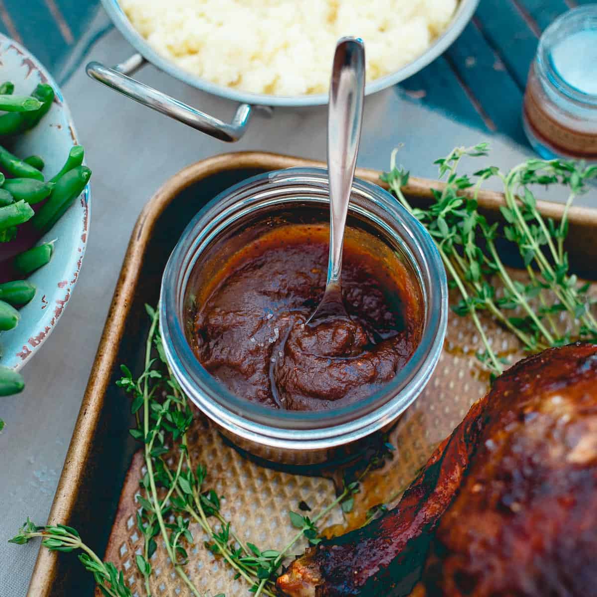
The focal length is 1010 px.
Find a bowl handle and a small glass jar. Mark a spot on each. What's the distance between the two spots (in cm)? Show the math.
Bowl handle: at (167, 101), depth ≈ 34.8 cm
Small glass jar: at (241, 230), depth ≈ 34.4 cm
Offset in the image plane ≈ 5.2 cm
Depth offset = 34.8 - 34.4 = 0.4 cm
Total distance = √(offset in the image plane² + depth offset²) = √(5.2² + 0.4²) = 5.2 cm
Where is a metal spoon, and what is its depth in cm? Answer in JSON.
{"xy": [343, 159], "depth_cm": 30.0}
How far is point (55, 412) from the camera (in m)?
0.376
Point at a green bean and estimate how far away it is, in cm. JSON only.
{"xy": [62, 197], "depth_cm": 34.1}
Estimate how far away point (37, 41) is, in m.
0.431
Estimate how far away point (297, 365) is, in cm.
31.8
